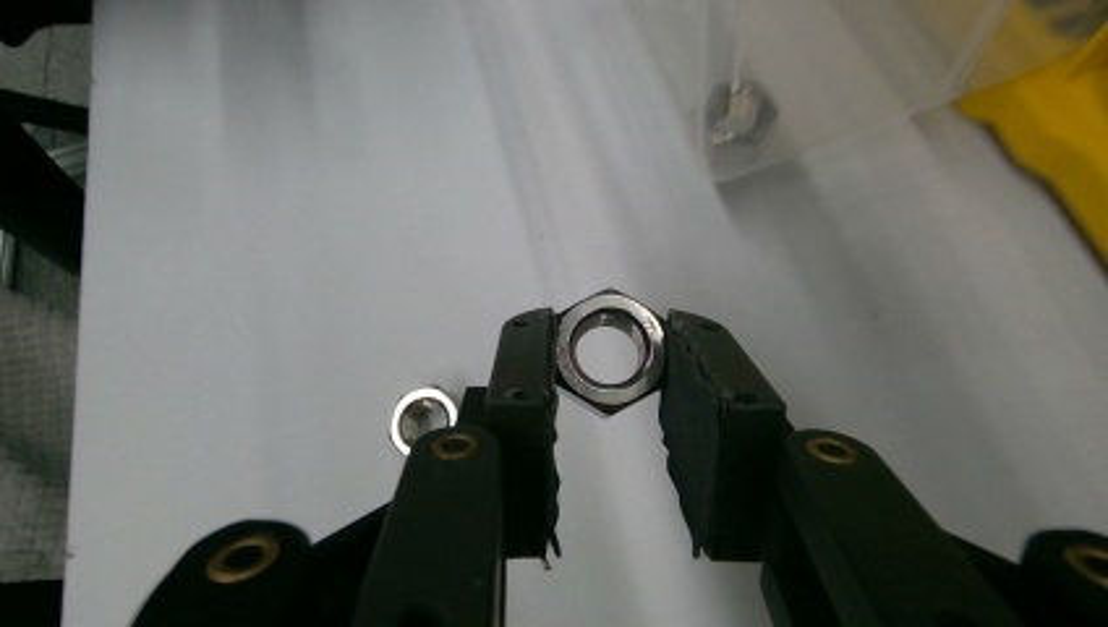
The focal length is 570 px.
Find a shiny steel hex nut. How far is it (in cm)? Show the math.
Position in the image: (610, 309)
Endpoints: (586, 302), (635, 400)
Size in pixels = √((635 − 586)² + (400 − 302)²) = 110 px
Real size ≈ 1.9 cm
Distance = focal length × real size ÷ size in pixels = 570 × 1.9 ÷ 110 = 9.8 cm
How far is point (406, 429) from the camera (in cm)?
16.7
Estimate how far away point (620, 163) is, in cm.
19.8
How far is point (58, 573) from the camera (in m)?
0.236
